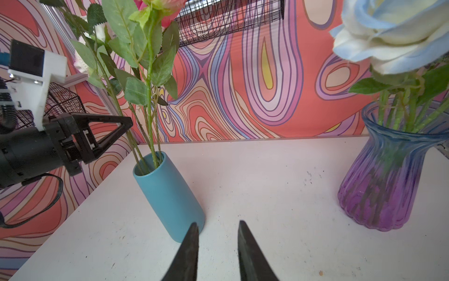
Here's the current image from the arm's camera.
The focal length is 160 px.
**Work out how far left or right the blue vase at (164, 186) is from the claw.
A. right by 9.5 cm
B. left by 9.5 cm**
B. left by 9.5 cm

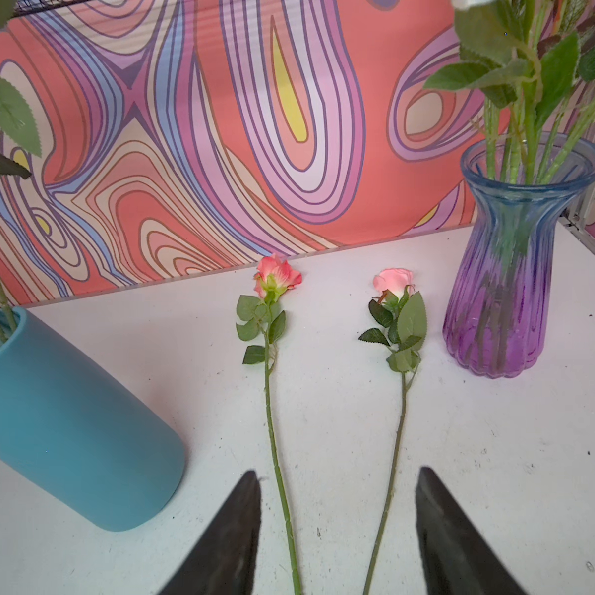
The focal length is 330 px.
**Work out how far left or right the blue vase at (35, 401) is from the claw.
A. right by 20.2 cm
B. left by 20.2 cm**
B. left by 20.2 cm

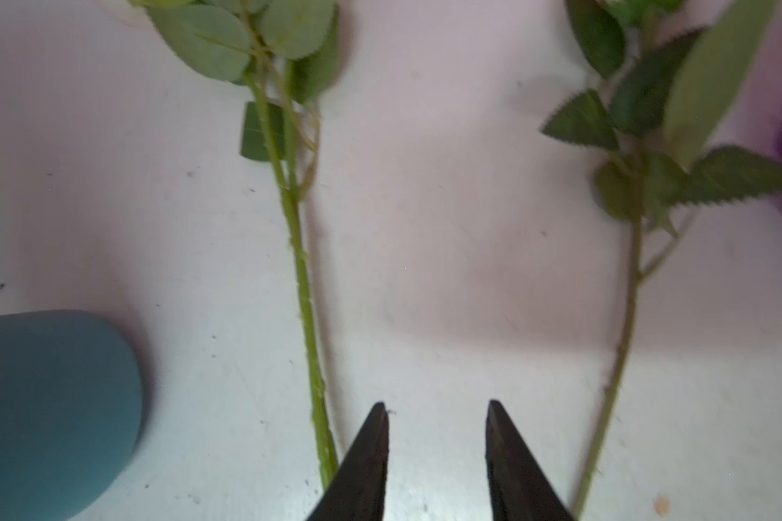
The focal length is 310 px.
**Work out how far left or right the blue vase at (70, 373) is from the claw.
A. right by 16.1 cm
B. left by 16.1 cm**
B. left by 16.1 cm

